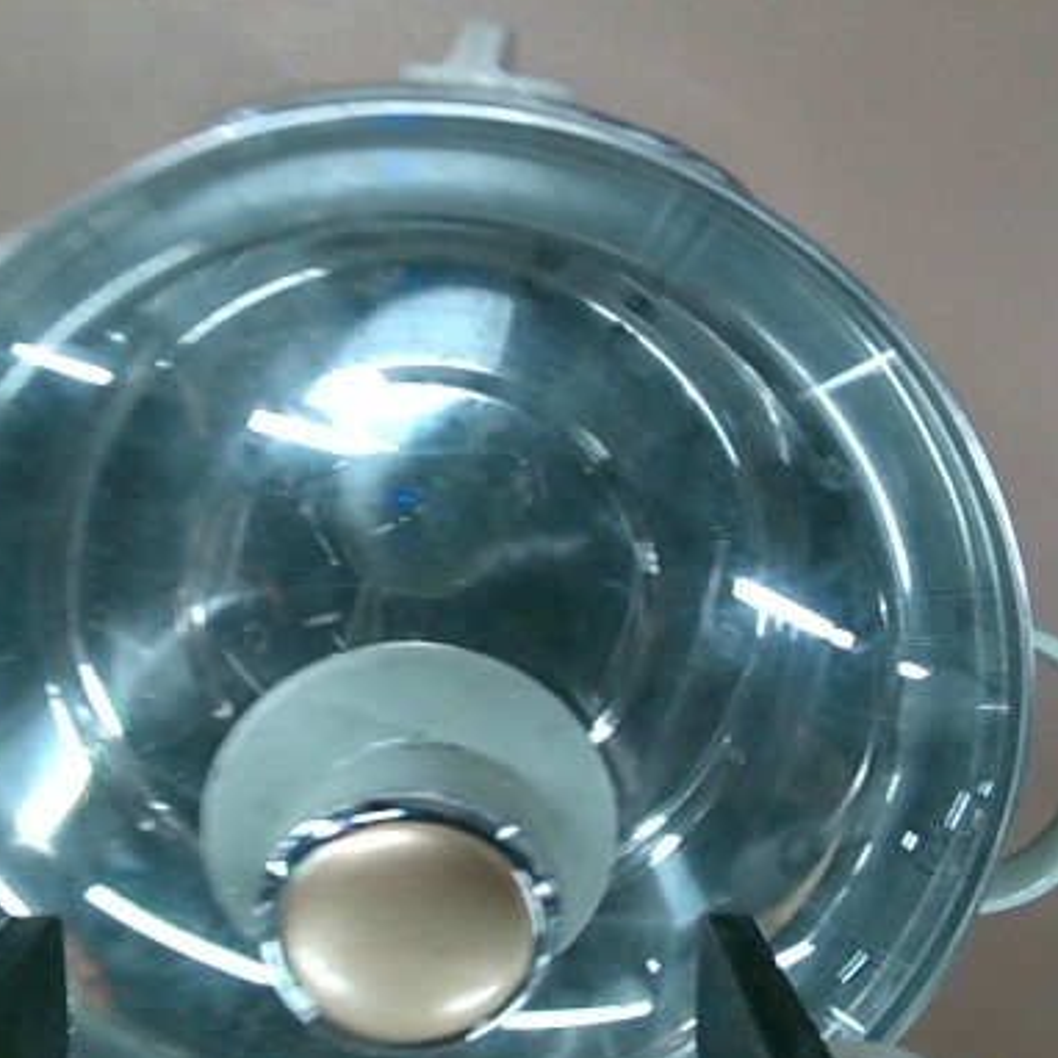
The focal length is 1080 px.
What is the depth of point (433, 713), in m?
0.160
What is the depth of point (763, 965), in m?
0.131
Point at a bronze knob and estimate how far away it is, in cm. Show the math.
Position in the image: (411, 923)
Edge pixels: (303, 991), (515, 870)
Span in the image = sqrt((515 - 303)^2 + (991 - 870)^2) = 244 px
Real span: about 3.6 cm
Depth = focal length * real span / span in the image = 1080 * 3.6 / 244 = 15.9 cm
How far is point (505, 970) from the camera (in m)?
0.152
